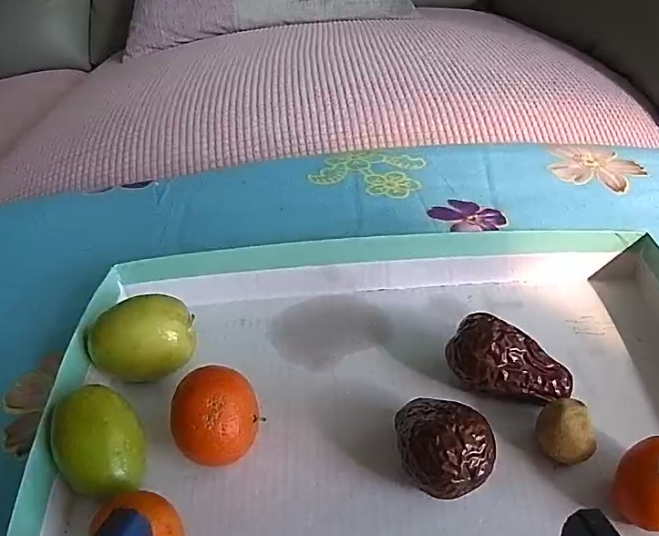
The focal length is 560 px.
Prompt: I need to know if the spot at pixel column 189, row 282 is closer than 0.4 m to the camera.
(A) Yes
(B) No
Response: A

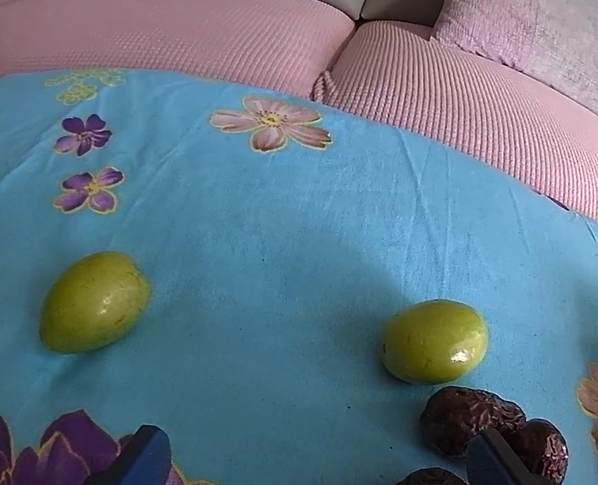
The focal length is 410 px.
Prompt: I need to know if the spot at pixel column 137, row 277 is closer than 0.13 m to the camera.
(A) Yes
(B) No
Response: B

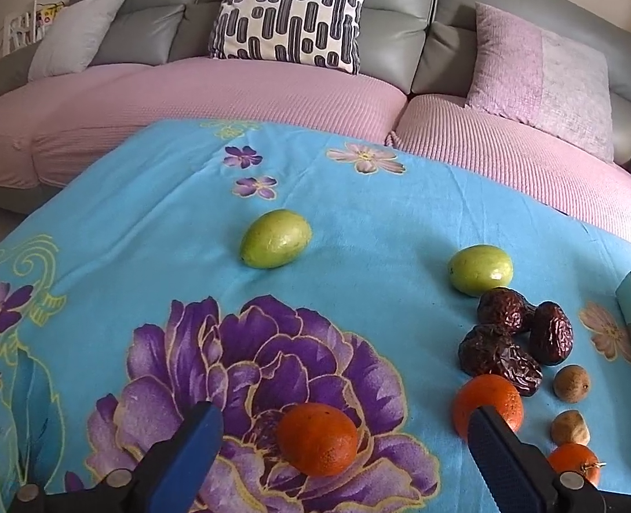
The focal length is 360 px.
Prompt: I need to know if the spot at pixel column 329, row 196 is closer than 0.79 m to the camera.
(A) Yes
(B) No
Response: A

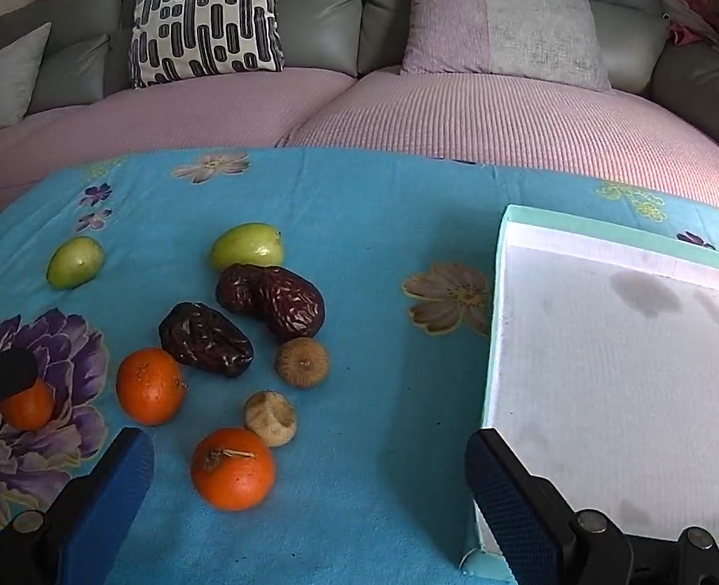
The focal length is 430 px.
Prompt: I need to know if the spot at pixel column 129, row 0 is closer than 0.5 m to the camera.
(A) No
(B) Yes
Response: A

